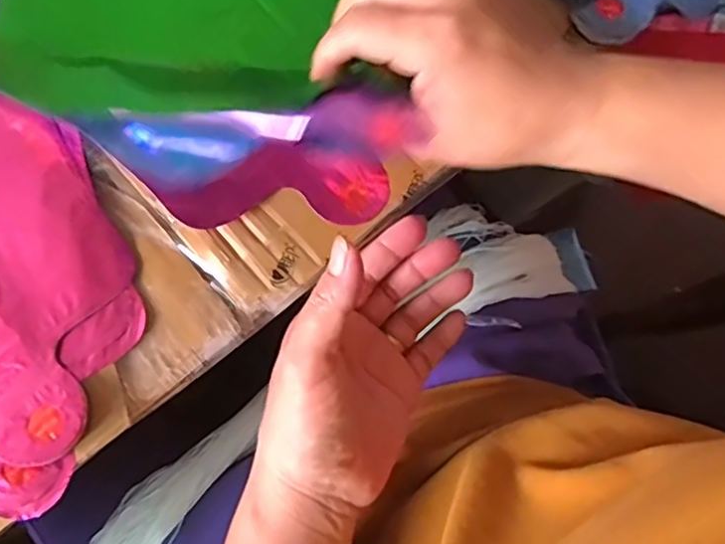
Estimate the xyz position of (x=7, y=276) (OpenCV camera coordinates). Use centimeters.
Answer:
(-16.7, 0.3, 27.6)

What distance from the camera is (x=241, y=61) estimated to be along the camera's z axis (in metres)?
0.309

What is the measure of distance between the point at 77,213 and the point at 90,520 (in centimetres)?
30.4

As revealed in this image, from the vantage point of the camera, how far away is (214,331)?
11.52 inches

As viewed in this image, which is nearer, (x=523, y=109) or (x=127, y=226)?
(x=523, y=109)

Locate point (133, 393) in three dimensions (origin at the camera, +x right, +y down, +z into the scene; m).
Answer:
(-0.106, 0.056, 0.278)

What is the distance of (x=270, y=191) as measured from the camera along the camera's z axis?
309mm

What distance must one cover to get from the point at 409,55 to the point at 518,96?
0.048m

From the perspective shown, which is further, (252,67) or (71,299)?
(252,67)

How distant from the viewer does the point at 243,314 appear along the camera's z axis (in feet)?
0.984

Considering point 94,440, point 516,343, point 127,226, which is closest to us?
point 94,440

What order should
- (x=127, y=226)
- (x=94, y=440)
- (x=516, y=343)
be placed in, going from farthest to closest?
(x=516, y=343) > (x=127, y=226) > (x=94, y=440)

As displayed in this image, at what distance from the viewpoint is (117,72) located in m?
0.292

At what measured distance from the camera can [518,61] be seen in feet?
0.878

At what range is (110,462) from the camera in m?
0.497

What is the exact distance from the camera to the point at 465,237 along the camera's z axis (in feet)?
1.808

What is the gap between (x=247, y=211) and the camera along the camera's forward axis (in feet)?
1.003

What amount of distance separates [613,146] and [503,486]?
160mm

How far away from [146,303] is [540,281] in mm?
344

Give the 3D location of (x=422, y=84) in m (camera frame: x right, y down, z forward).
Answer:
(0.024, -0.080, 0.270)

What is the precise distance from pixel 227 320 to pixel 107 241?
0.069 metres

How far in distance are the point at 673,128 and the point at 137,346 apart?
0.255 m

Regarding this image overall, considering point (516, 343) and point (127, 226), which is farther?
point (516, 343)
